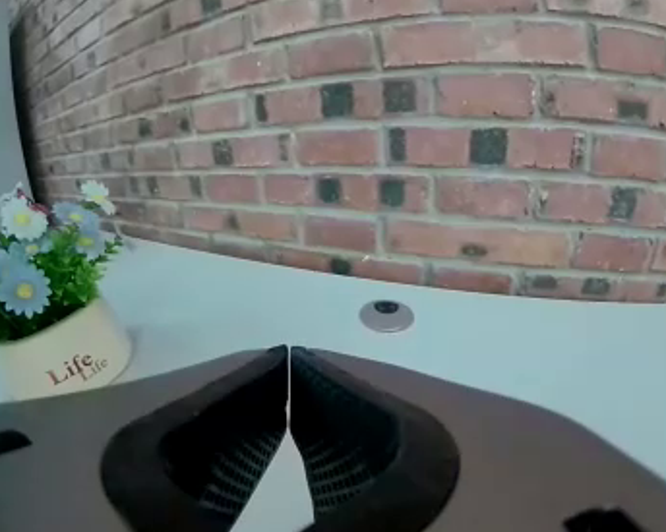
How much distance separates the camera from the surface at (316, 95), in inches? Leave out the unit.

13.0

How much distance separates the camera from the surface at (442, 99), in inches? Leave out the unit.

11.4

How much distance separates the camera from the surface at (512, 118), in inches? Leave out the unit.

10.9

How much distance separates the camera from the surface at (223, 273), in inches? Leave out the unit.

17.0

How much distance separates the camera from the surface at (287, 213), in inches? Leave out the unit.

16.7

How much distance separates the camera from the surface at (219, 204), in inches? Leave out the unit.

18.0

